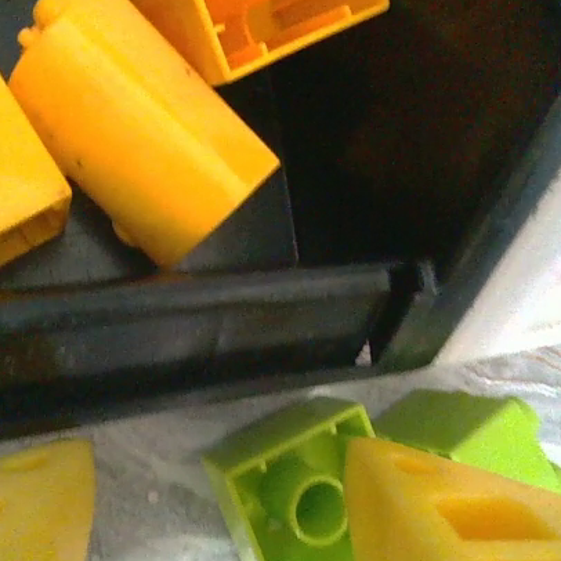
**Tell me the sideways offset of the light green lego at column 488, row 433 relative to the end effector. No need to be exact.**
Right: 2 in

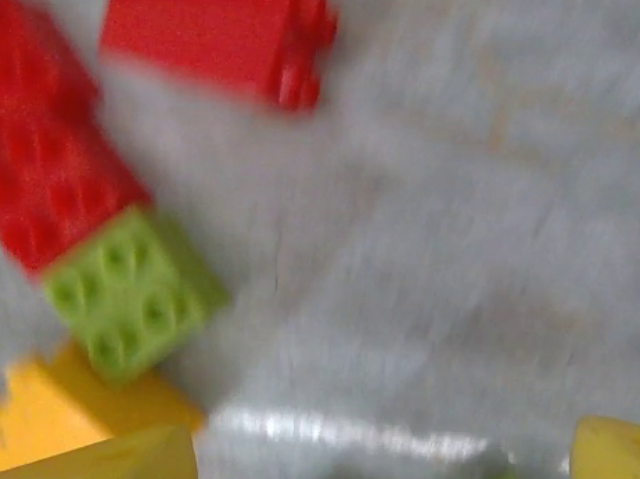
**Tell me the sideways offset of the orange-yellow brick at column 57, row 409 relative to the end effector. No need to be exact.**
Left: 3 in

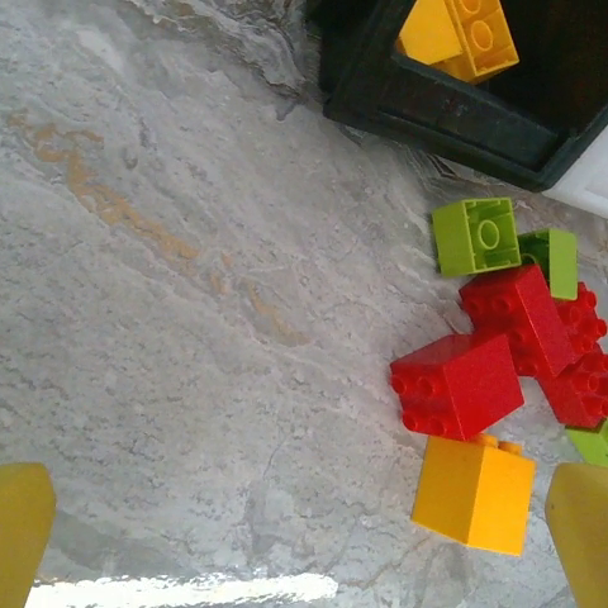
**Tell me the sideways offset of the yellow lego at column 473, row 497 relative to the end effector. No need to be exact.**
Right: 3 in

